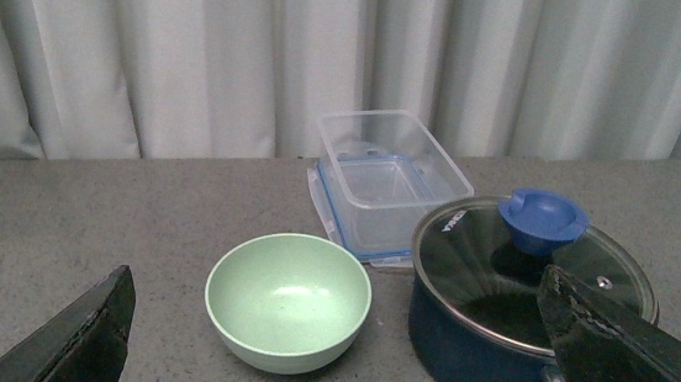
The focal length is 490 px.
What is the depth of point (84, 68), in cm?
61.1
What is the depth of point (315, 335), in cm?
41.7
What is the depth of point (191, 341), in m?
0.421
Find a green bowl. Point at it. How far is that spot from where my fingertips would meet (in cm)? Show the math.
Where the fingertips would meet: pixel (325, 278), depth ≈ 10.0 cm
Green bowl: pixel (286, 300), depth ≈ 44.7 cm
Forward = object depth - fingertip depth = 44.7 - 10.0 = 34.7 cm
Right of the fingertips ≈ -0.8 cm
Down from the fingertips ≈ 9.8 cm
Total distance = √(forward² + right² + down²) = √(34.7² + (-0.8)² + 9.8²) = 36.1 cm
